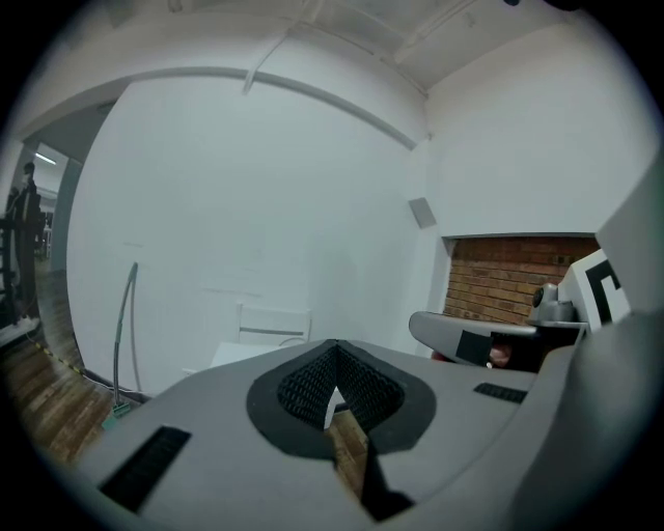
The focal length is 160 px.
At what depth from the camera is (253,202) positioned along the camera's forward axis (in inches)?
25.08

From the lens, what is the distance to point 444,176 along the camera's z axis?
935 millimetres

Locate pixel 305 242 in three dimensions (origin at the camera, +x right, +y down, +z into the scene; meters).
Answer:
(-0.134, -0.106, 0.743)

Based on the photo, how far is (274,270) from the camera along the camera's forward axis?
697 millimetres

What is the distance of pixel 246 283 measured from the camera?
25.64 inches

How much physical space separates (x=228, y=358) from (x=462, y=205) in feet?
4.864

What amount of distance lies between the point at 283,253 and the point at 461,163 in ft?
4.333

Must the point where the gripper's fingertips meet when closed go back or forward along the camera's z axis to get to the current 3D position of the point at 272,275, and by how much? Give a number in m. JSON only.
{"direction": "forward", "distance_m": 0.584}

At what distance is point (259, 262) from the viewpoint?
67.0 centimetres

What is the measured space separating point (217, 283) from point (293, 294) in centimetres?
35.2

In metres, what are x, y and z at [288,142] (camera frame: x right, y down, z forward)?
(-0.226, -0.619, 0.664)

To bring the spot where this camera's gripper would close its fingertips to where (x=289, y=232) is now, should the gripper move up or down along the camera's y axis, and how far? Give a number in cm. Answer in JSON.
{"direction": "up", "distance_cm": 20.0}

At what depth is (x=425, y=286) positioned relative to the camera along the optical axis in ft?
3.131

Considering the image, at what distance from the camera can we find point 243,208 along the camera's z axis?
0.622 meters

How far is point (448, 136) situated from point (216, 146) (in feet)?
5.179

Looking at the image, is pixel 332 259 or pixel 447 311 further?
pixel 447 311

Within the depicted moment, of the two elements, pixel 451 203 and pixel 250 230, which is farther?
pixel 451 203

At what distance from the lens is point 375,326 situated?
947mm

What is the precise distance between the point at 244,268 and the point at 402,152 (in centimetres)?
126.8

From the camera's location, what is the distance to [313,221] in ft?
2.461

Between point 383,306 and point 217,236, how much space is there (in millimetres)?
987

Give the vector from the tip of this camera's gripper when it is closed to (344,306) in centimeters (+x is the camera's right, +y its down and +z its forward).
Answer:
(5.6, 18.2, 73.9)

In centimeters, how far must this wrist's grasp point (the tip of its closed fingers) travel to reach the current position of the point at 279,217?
68.8

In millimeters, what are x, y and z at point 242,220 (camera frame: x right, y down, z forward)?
(-404, -195, 626)
